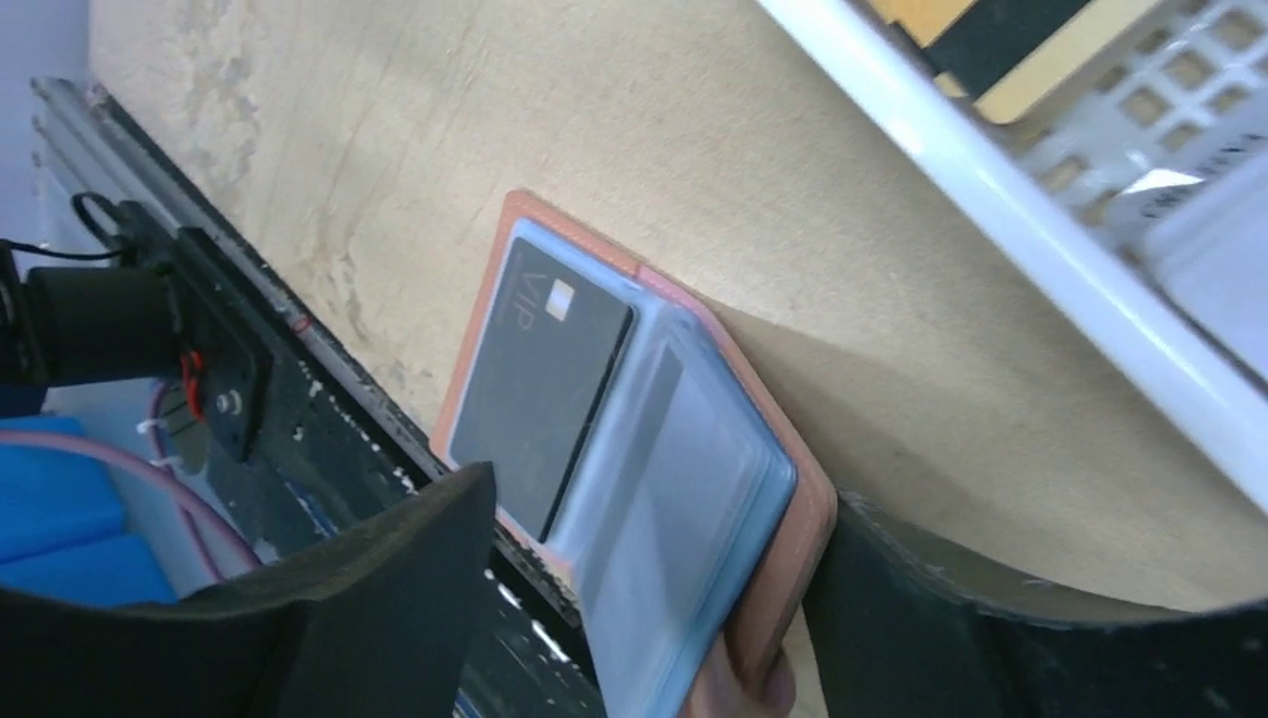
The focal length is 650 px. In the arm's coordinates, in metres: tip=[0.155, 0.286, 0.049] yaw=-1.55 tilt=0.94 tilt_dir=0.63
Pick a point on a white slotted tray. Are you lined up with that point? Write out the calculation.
White slotted tray: pixel (1125, 126)
Spot straight below the gripper: (661, 474)
Gap right in the picture ≈ 0.086 m
Gap up in the picture ≈ 0.072 m
Picture right, in the arm's axes = (cos(yaw), sin(yaw)) = (cos(-1.55), sin(-1.55)) = (0.021, -1.000)
Picture up, in the arm's axes = (-sin(yaw), cos(yaw)) = (1.000, 0.021)
Move = gap right · picture right + gap up · picture up = 0.086 · (0.021, -1.000) + 0.072 · (1.000, 0.021) = (0.074, -0.084) m
New position = tip + move = (0.155, 0.286) + (0.074, -0.084) = (0.229, 0.202) m
Length of the move = √(0.074² + (-0.084)²) = 0.112 m
Lined up (within 0.02 m)? 0.112 ≥ 0.02, so no
